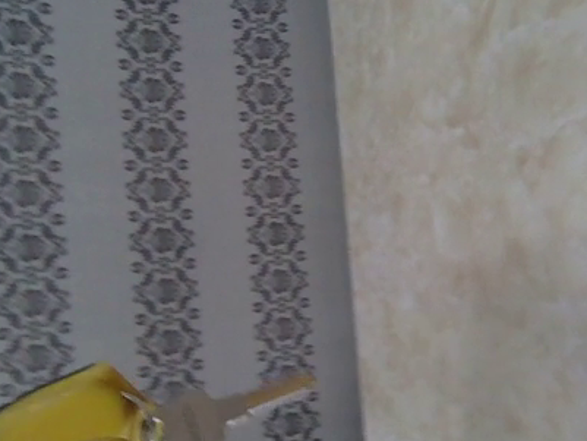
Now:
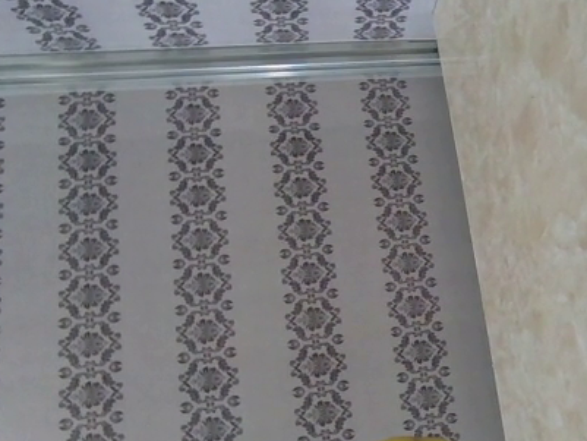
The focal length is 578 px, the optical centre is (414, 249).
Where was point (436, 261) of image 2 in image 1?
[300, 141]
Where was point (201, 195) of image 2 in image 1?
[20, 32]
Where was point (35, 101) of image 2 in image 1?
out of view
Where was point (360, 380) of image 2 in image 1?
[209, 258]
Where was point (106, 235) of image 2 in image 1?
out of view
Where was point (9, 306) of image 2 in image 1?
out of view
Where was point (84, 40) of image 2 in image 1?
out of view
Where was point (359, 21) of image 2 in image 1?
out of view
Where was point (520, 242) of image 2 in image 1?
[387, 122]
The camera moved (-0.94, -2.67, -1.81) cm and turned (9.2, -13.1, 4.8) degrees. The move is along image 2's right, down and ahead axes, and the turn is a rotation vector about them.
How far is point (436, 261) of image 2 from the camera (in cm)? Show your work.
In image 1: (300, 141)
Lens distortion: small
Without the rotation = (300, 141) rotated by (-9.2, 13.1, -4.8) degrees = (430, 241)
Shift in y = 241 - 261 = -20 px
Pixels from centre = 241 - 249 = -8 px
Depth = (focal length × move down - pixels from centre × move ahead) / shift = (578 × (-2.67) - (-8) × (-1.81)) / (-20) = (-1543.26 - 14.48) / (-20) = -1557.74 / (-20) = 77.9 cm
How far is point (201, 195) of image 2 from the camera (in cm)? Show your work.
In image 1: (20, 32)
Lens distortion: too large to triangulate
Depth by eye ≈ 76.1 cm
